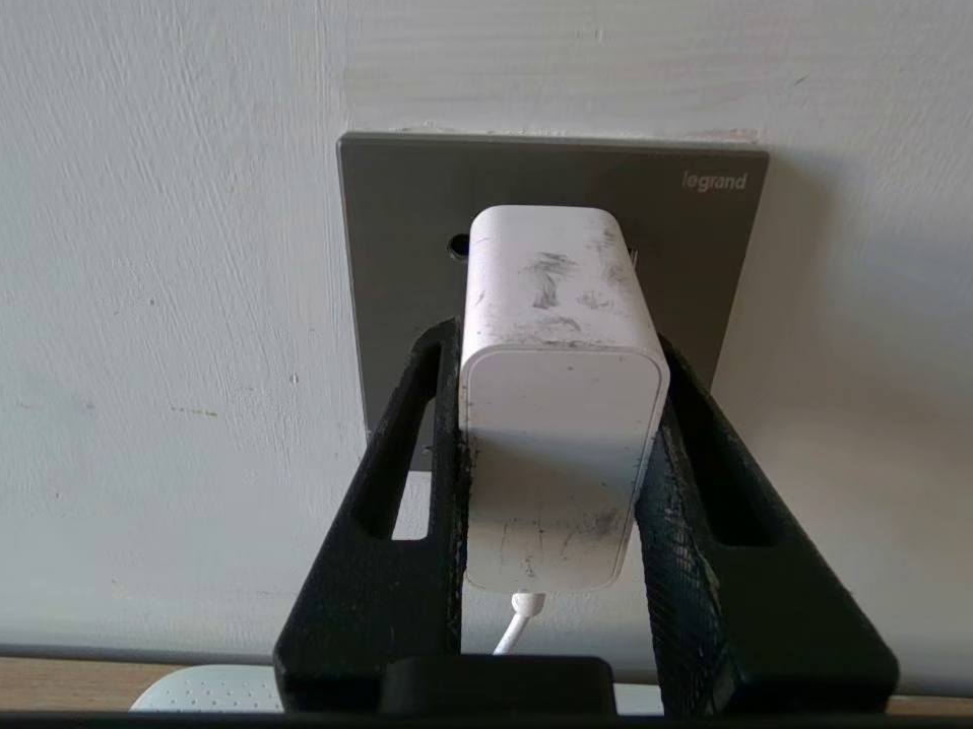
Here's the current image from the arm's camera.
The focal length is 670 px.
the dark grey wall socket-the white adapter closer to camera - the white adapter
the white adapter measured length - 72 millimeters
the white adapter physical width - 30 millimeters
